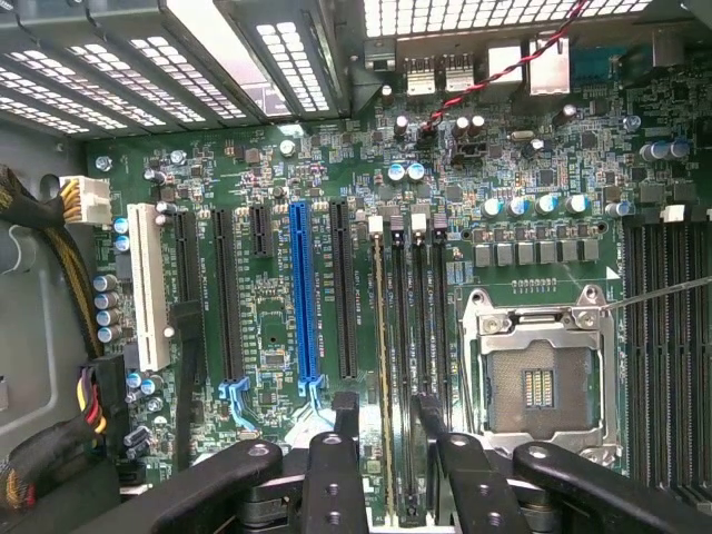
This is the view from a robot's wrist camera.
If I'm looking through this camera, how far away is the motherboard located at (278,201)? A rough figure will do. Write numbers in words. Twenty-three centimetres
Depth reading at the ram stick located at (384,334)? A rough figure will do. Write numbers in words. Twenty-three centimetres
Work out how far the surface at (343,214) is from the camera's viewpoint. A rough figure will do. Write numbers in words. Twenty-two centimetres
Say whether the surface at (418,214) is located less than 9 centimetres from the camera that shot this. No
Give me the range from the camera to the empty processor socket located at (540,383). A rough figure will do. Write numbers in words. Twenty-two centimetres
